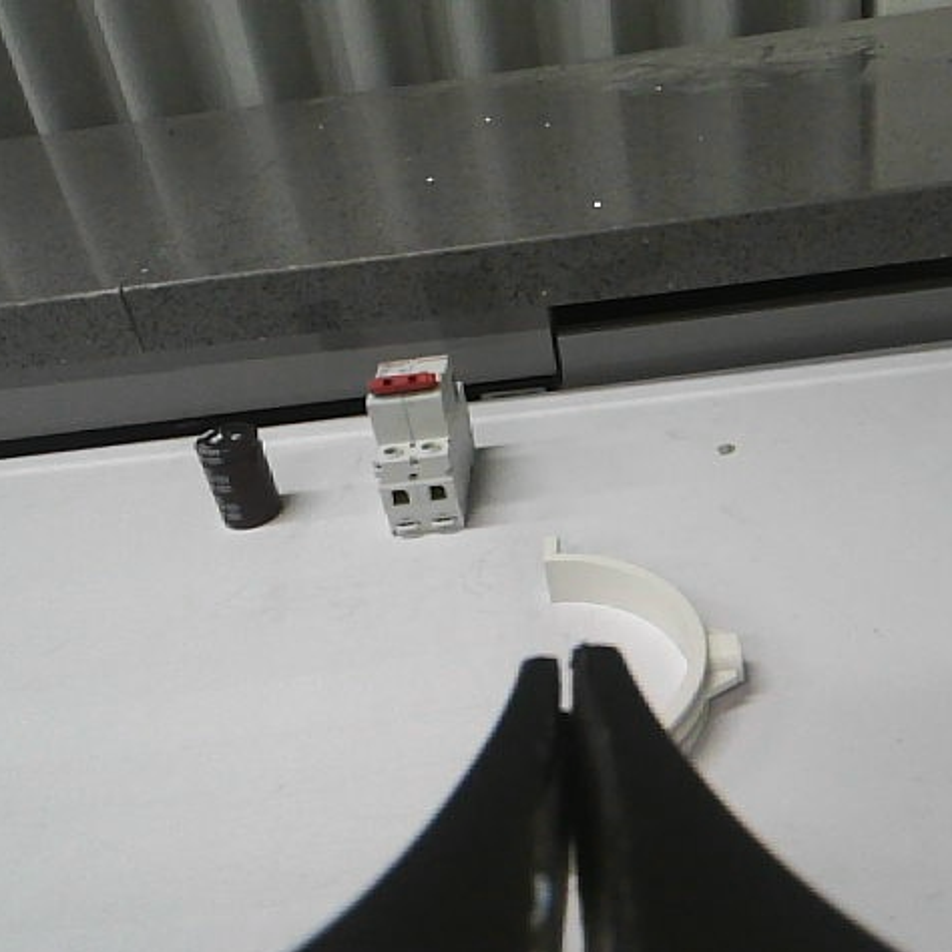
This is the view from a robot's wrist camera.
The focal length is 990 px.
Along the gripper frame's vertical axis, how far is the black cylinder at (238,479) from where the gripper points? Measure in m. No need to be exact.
The gripper should go 0.11 metres down.
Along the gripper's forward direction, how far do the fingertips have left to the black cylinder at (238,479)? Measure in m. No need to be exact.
About 0.35 metres, forward only.
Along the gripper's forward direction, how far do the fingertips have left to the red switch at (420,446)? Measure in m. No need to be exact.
About 0.33 metres, forward only.
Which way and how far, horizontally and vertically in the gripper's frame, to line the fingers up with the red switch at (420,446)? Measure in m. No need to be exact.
Move 0.07 metres to the left and 0.08 metres down.
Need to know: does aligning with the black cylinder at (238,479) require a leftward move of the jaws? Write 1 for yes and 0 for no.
1
